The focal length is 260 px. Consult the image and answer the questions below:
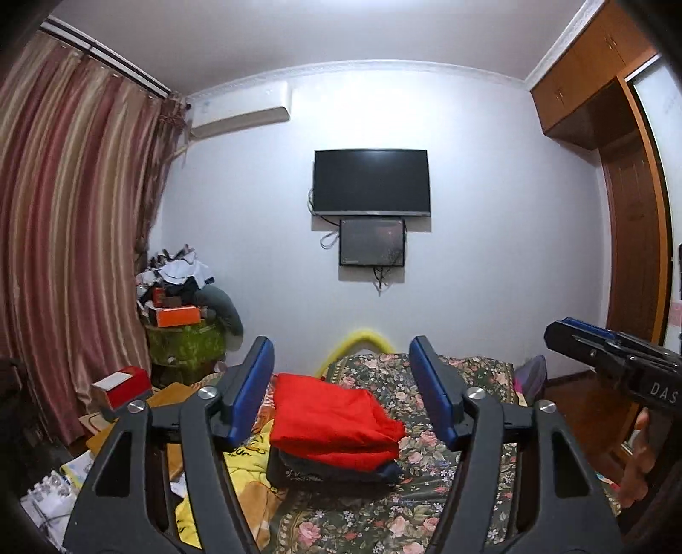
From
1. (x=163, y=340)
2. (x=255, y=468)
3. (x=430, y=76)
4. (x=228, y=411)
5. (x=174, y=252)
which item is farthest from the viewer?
(x=174, y=252)

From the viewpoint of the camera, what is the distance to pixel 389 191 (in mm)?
1501

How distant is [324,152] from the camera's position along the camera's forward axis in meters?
1.538

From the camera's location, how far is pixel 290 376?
539mm

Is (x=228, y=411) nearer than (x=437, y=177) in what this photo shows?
Yes

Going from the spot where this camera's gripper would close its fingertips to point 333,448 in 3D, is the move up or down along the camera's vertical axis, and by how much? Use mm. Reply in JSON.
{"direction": "down", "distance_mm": 259}

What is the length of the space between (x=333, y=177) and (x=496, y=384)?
1.402m

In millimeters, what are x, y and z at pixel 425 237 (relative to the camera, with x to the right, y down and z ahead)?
(522, -236, 1564)

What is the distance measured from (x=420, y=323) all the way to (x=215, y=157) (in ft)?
6.285

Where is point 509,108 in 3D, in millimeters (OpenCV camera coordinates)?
(1310, -1297, 1418)

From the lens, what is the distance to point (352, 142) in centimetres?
158.0

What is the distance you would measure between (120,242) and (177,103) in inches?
49.37

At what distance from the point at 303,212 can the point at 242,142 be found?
0.764 meters

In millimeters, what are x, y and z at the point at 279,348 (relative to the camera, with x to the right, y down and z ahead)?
(-426, 508, 1717)

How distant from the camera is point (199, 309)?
1.382 m

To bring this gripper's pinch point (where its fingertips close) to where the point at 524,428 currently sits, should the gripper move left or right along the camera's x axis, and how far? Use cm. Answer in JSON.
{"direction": "right", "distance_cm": 6.5}

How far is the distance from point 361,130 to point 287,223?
80.4cm

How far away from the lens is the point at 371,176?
1.509 meters

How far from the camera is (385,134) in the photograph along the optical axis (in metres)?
1.550

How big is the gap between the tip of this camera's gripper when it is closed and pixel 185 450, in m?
0.091

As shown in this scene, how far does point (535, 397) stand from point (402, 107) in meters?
2.161

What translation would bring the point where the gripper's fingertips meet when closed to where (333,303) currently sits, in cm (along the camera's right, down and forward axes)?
(-5.2, 14.8, 152.7)

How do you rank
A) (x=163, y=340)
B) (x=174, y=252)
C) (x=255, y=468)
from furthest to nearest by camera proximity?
(x=174, y=252) → (x=163, y=340) → (x=255, y=468)

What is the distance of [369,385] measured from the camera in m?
0.808

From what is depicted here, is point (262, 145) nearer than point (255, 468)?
No

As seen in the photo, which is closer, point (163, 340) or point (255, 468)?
point (255, 468)

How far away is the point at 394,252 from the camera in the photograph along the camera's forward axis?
151.7 centimetres
